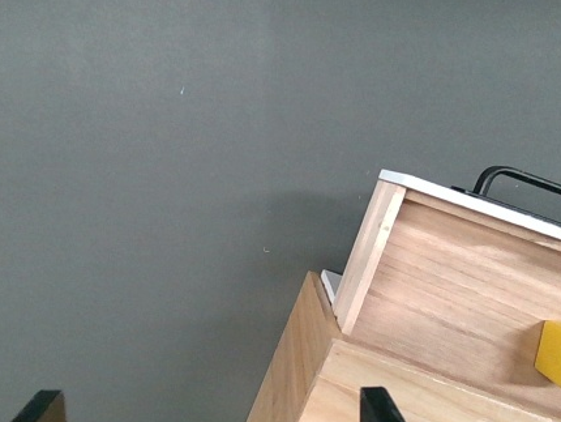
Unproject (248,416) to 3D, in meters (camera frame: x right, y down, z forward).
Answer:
(-0.041, 0.260, 0.630)

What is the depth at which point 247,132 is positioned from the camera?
573 millimetres

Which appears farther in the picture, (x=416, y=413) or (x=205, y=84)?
(x=205, y=84)

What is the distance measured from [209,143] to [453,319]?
31.5 centimetres

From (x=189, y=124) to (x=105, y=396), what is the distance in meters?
0.357

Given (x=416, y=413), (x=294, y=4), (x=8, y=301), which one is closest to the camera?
(x=416, y=413)

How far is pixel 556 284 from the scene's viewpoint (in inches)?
18.87

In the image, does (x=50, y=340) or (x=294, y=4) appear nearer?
(x=294, y=4)

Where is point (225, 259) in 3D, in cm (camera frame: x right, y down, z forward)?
(-6.6, 5.7, 59.7)

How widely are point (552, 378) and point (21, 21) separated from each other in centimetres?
64.6

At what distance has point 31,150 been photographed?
567mm

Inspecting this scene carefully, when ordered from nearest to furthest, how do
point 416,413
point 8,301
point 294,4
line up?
point 416,413
point 294,4
point 8,301

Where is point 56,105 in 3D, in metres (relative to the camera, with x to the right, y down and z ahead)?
(-0.254, -0.120, 0.560)

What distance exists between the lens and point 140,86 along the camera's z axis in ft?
1.839

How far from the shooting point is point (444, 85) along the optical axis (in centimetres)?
57.3

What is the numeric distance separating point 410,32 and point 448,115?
100 millimetres

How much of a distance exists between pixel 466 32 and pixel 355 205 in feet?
0.724

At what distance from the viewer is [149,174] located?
57.7cm

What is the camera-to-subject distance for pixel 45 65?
1.814 ft

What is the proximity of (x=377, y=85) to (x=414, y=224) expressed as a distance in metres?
0.184

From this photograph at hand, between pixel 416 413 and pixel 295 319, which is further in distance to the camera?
pixel 295 319

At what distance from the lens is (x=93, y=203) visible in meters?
0.580

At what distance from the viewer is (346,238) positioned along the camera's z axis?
1.961 ft
